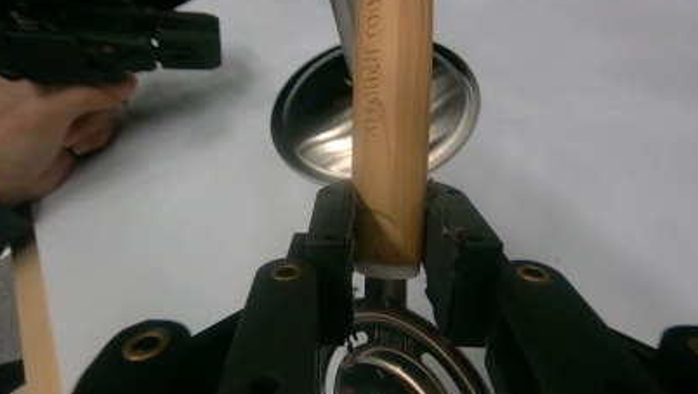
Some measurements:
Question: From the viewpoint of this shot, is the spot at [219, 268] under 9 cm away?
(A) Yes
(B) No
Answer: B

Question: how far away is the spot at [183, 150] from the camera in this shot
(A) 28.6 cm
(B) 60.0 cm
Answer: A

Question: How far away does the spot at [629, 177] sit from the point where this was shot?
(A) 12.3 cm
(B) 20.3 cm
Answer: B

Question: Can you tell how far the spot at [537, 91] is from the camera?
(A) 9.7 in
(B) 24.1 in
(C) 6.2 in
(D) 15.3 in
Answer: A

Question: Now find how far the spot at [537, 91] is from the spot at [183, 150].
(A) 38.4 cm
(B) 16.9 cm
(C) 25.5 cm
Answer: C

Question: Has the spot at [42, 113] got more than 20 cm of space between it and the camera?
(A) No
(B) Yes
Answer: B

